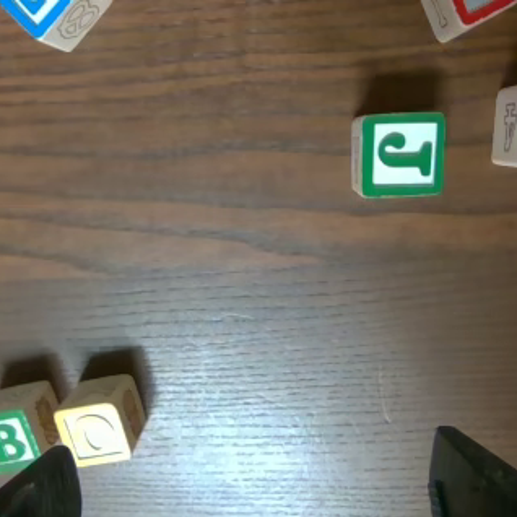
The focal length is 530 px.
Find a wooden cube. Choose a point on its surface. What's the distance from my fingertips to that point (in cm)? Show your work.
Where the fingertips would meet: at (239, 484), depth ~ 9.5 cm
Wooden cube: at (99, 417), depth ~ 23.5 cm
Forward = object depth - fingertip depth = 23.5 - 9.5 = 14.0 cm
Right of the fingertips ~ -6.2 cm
Down from the fingertips ~ 2.2 cm
Total distance = sqrt(forward**2 + right**2 + down**2) = sqrt(14.0**2 + (-6.2)**2 + 2.2**2) = 15.5 cm
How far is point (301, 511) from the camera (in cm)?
27.6
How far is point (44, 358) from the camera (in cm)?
26.4
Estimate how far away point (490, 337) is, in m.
0.242
